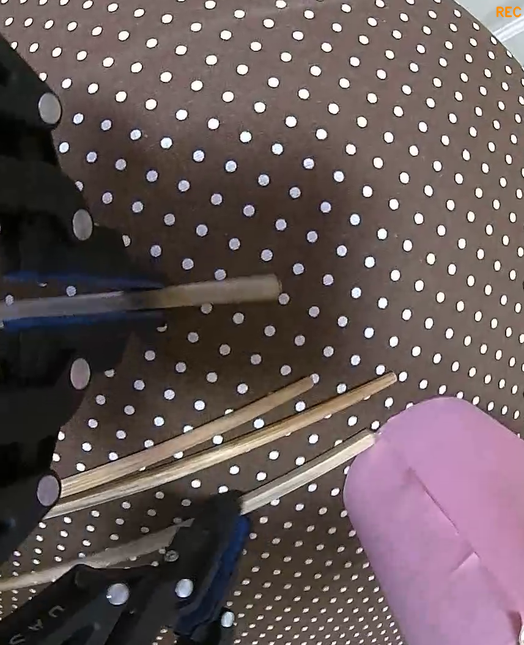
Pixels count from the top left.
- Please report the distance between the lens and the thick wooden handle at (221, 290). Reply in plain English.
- 12.6 cm from the camera.
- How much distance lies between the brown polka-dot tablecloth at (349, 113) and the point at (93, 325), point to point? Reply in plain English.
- Looks like 11.6 cm.
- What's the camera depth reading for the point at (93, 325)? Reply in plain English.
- Somewhere near 8.1 cm.
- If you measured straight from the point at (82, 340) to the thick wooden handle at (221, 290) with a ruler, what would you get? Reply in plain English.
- My estimate is 5.7 cm.
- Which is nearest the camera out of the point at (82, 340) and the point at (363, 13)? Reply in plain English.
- Should be the point at (82, 340).
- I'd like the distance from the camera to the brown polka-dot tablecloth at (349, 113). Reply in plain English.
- Around 12.4 cm.
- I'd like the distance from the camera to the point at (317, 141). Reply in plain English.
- It's about 12.5 cm away.
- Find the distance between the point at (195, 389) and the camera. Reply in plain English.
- Close to 14.2 cm.
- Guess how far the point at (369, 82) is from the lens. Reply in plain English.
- Roughly 12.2 cm from the viewpoint.
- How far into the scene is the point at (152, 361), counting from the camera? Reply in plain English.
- The camera is 13.6 cm from the point at (152, 361).
